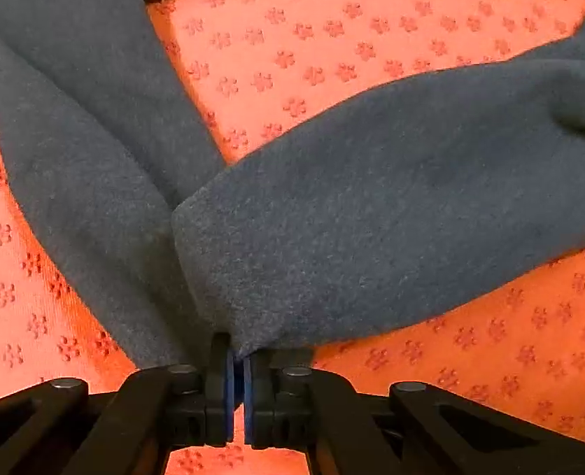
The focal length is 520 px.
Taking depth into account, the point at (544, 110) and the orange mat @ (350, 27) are 0.114 m apart.
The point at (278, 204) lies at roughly 0.200 m from the camera.
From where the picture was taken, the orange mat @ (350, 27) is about 0.271 m away.
